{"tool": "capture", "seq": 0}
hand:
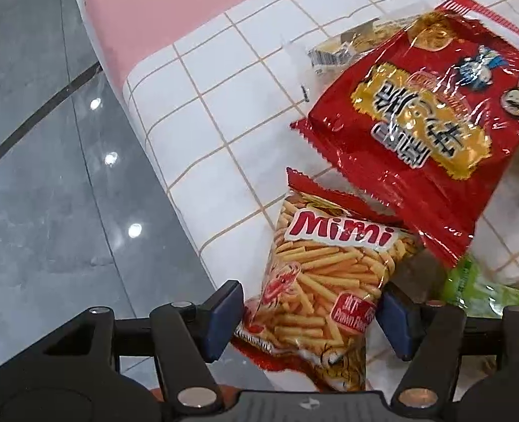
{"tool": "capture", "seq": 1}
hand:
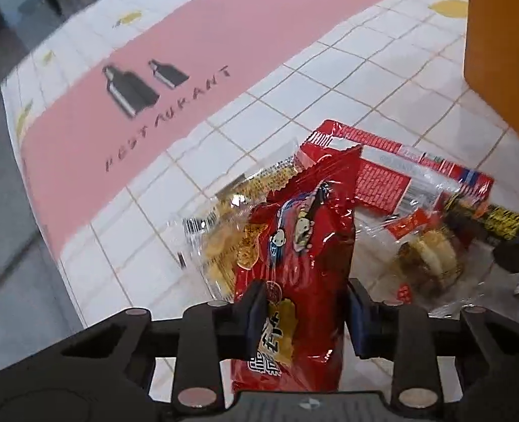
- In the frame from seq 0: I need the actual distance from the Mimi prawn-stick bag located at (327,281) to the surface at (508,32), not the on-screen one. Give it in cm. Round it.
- About 21 centimeters.
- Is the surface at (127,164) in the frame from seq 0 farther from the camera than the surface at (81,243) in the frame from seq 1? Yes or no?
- Yes.
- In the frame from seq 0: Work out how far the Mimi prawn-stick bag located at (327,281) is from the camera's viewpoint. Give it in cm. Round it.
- About 14 centimeters.
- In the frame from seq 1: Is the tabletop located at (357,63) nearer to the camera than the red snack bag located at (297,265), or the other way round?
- The red snack bag.
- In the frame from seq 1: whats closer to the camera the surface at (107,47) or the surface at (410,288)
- The surface at (410,288).
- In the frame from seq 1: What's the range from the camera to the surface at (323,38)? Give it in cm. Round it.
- About 36 centimeters.
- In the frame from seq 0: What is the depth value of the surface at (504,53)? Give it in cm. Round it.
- About 15 centimeters.
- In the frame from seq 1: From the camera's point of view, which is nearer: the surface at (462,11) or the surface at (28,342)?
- The surface at (462,11).
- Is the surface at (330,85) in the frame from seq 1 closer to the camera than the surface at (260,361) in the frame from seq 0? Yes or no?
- No.
